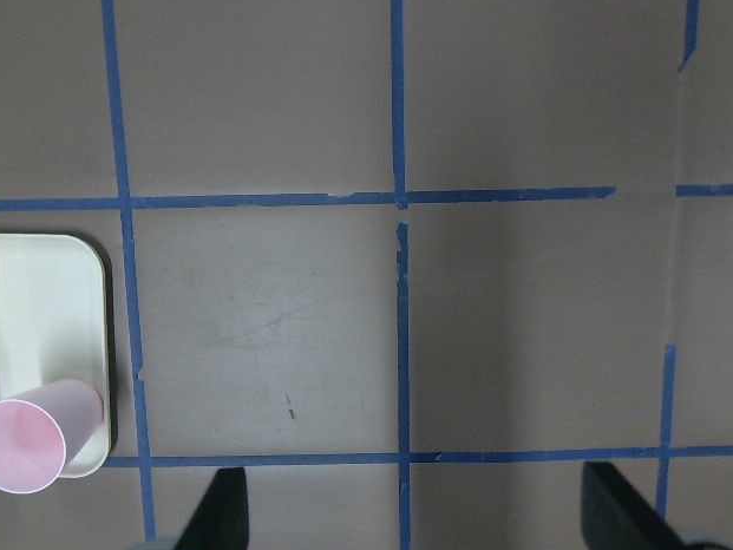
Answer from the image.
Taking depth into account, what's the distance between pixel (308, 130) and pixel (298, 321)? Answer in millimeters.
169
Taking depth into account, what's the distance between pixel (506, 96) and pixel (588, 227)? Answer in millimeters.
134
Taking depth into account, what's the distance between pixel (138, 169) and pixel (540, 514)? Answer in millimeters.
485
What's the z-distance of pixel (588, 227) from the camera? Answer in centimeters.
48.0
